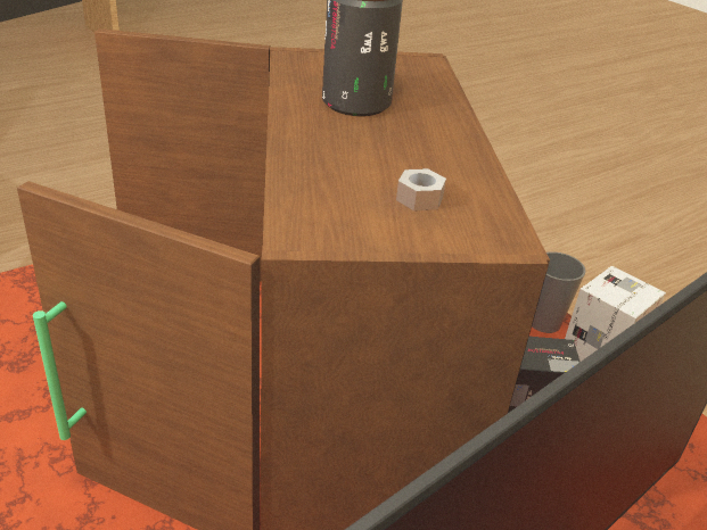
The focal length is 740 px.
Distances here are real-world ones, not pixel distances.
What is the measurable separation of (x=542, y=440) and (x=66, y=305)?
45.8 cm

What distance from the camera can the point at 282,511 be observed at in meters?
0.77

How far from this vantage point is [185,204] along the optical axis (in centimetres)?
112.1

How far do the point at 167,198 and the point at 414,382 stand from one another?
0.60 metres

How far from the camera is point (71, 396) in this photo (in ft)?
2.57

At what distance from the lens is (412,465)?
0.74 metres

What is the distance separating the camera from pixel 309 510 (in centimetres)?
76.7

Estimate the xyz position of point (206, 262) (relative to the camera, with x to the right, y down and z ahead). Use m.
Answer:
(-0.118, -0.002, 0.594)

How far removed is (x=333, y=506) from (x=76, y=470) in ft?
1.03

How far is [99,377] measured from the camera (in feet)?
2.43

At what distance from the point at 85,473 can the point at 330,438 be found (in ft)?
1.09

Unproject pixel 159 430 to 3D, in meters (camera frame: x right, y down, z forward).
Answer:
(-0.195, 0.167, 0.746)

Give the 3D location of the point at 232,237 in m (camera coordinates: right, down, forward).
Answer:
(-0.187, -0.043, 1.147)

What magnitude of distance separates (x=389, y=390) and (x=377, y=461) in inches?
3.79

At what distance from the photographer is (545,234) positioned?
2.63m

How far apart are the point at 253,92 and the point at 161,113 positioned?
0.14 metres

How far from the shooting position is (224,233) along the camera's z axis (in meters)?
1.15

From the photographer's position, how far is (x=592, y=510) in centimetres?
67.2
